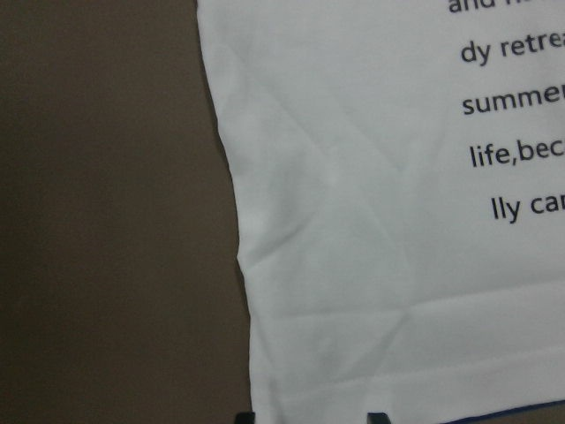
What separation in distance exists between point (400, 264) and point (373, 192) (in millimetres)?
32

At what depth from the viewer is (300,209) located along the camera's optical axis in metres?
0.171

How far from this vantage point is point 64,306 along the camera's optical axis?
0.563 ft

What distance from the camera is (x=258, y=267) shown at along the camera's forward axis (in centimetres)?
17.0

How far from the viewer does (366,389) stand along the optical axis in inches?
6.53

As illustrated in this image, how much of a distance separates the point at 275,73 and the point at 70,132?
92mm

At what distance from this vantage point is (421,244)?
170 mm

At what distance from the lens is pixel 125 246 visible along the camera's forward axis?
0.567 feet

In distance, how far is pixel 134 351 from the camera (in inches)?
6.69

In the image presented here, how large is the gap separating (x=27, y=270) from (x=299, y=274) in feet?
0.376

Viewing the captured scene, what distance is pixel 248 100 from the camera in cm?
17.5

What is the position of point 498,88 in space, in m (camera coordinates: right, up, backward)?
(0.091, 0.053, -0.174)

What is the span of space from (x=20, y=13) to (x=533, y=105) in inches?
8.91

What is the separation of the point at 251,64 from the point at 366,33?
51mm

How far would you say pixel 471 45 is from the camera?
0.574 feet

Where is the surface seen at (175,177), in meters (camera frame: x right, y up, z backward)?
(-0.046, 0.015, -0.175)

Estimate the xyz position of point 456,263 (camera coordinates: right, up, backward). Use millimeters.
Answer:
(72, -20, -169)

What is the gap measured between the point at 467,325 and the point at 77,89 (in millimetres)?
192
